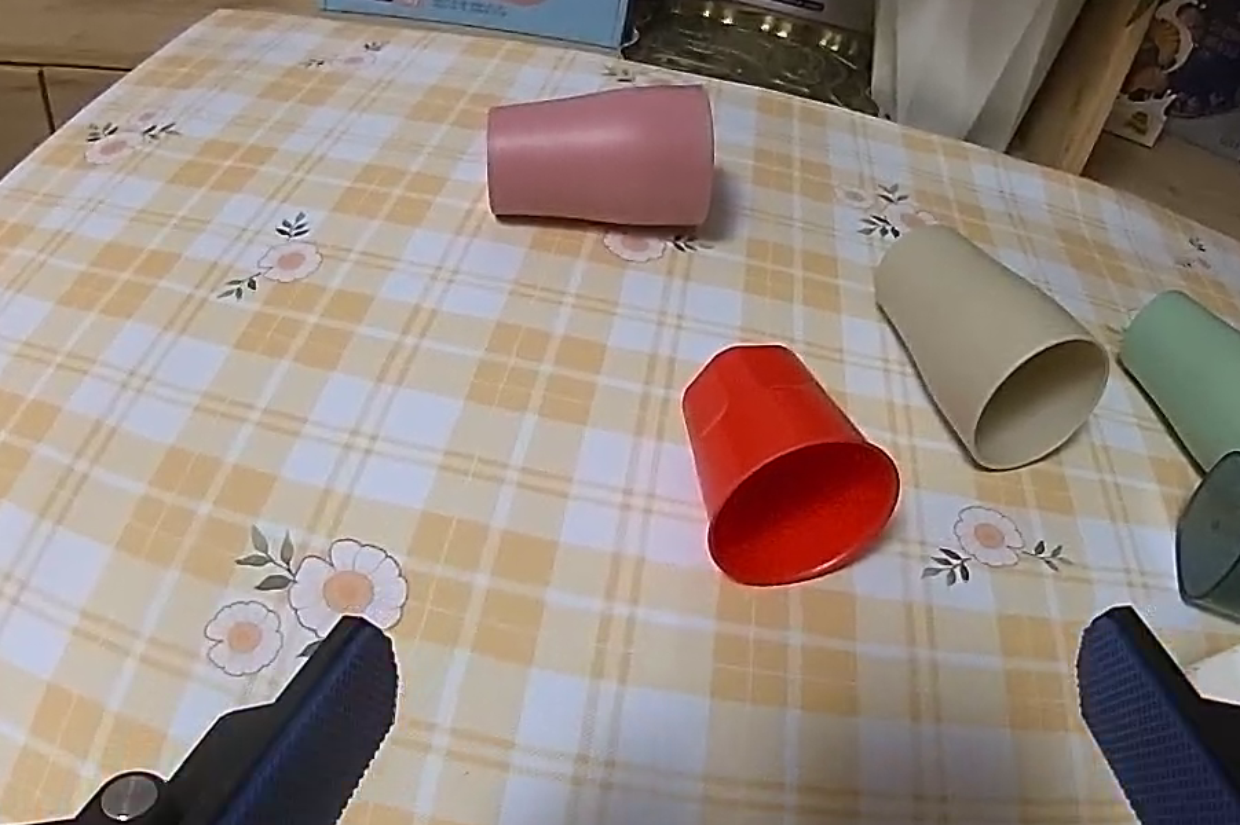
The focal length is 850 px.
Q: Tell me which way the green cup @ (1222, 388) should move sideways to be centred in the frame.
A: left
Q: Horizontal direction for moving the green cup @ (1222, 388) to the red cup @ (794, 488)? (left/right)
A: left
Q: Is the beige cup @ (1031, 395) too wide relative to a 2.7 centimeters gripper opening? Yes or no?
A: Yes.
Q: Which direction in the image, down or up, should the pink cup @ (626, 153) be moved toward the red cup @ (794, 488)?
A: down
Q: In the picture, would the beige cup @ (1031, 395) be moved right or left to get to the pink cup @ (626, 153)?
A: left
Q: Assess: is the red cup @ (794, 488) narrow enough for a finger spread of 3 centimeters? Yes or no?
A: No.
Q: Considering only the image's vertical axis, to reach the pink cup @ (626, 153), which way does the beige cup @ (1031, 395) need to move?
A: up
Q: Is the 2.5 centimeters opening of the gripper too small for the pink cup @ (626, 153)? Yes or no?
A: Yes.
